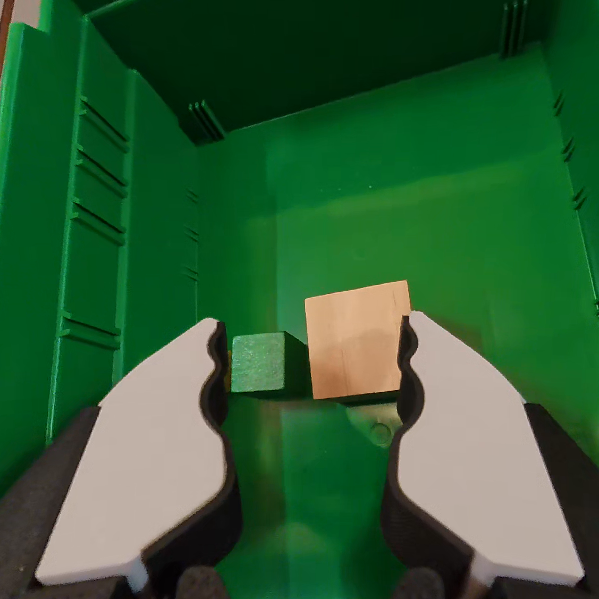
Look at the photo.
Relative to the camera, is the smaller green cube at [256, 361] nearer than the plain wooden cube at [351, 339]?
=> no
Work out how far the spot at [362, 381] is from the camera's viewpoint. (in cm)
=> 14.6
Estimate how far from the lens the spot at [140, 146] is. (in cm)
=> 21.7
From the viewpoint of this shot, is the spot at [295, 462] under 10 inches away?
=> yes
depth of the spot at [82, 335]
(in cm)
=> 16.2
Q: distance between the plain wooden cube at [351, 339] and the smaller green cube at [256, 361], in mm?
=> 48
